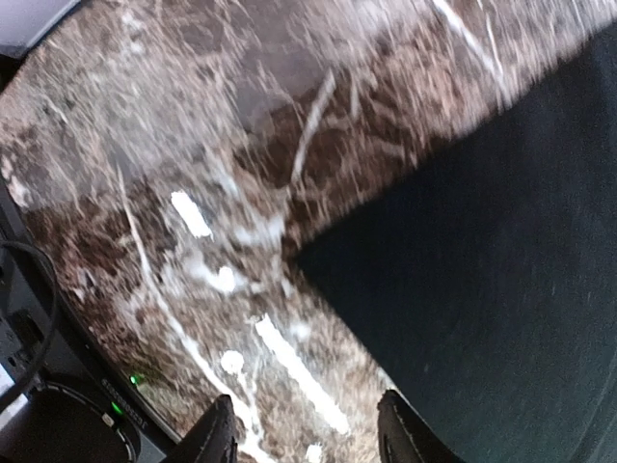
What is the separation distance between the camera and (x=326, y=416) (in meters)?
0.141

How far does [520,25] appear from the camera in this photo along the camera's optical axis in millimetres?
101

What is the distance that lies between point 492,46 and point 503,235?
0.079 m

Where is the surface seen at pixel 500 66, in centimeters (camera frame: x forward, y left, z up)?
(10.6, -8.2, 6.8)

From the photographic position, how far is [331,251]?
0.401 feet

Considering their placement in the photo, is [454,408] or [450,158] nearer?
[450,158]

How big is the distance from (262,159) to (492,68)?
99mm

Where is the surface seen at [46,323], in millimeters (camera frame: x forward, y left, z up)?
(123, 123, -44)

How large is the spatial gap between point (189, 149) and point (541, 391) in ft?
0.725

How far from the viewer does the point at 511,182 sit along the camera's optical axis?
0.380 feet

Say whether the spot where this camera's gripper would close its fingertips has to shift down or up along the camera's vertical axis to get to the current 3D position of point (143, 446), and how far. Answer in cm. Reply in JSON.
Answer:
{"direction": "down", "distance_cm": 6.0}

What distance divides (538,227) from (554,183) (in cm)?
2.1

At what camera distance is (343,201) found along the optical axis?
11.8cm

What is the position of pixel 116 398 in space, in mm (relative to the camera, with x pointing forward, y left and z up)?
(134, 92, -83)

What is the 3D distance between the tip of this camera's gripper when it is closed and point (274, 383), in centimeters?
4.7

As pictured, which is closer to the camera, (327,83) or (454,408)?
(327,83)

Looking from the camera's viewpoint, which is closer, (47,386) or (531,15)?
(531,15)

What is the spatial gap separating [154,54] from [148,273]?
86 mm

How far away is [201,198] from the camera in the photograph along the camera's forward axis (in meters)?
0.117

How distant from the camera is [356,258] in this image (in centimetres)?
12.3

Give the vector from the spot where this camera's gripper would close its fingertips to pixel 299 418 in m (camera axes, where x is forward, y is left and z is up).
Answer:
(0.049, 0.003, -0.034)

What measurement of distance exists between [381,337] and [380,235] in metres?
0.043

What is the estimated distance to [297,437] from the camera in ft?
0.473

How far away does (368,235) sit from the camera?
121 mm

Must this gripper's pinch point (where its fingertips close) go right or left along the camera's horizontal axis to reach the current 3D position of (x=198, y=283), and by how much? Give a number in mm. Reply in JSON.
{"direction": "left", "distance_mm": 43}
